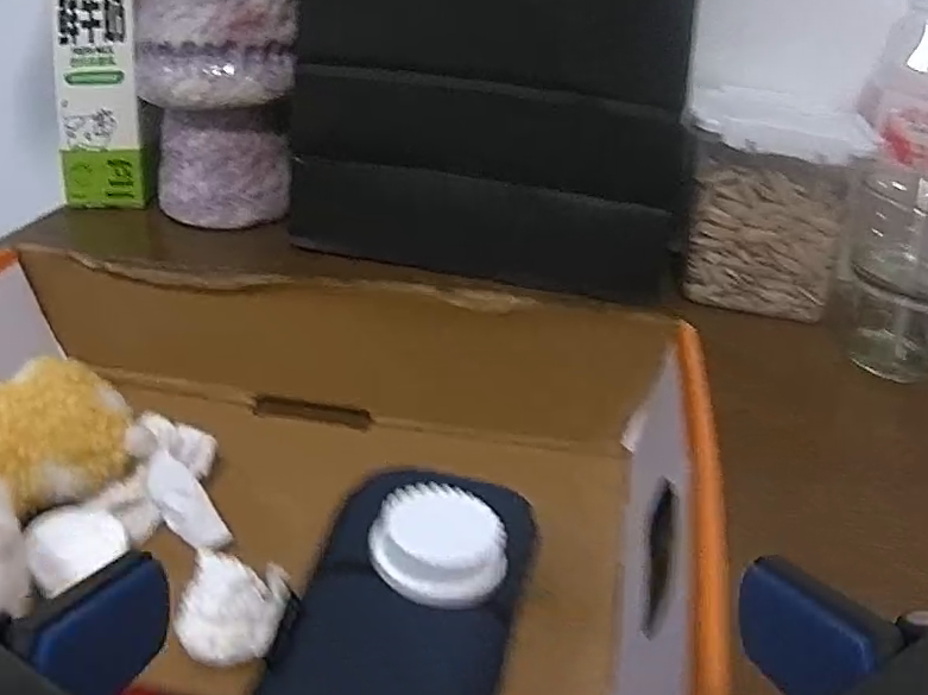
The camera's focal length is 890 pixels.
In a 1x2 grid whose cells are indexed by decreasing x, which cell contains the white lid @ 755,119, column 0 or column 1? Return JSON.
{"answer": "column 0"}
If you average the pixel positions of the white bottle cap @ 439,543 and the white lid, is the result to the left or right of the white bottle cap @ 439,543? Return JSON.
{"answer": "right"}
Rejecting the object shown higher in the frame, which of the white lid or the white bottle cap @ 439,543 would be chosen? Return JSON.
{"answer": "the white bottle cap"}
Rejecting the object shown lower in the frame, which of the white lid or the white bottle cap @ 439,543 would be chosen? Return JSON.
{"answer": "the white lid"}
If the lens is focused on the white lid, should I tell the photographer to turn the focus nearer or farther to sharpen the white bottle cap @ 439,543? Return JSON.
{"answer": "nearer"}
